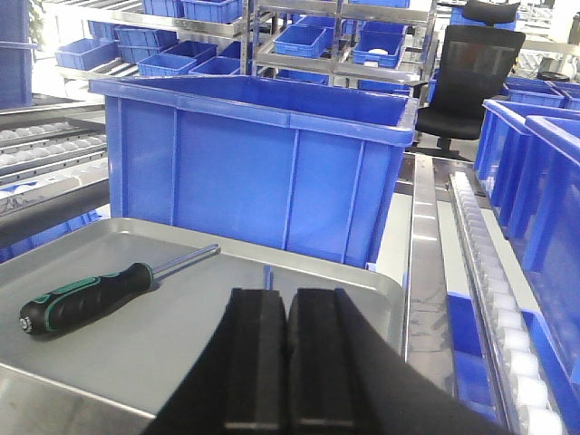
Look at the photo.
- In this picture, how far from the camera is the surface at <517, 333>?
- 41.7 centimeters
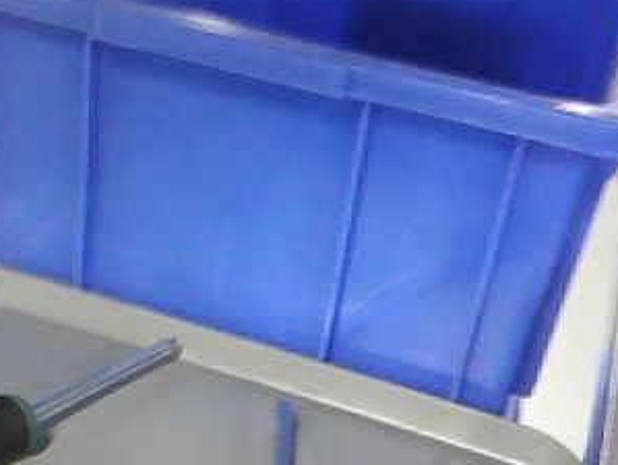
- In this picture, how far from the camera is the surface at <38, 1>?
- 44.9 centimeters
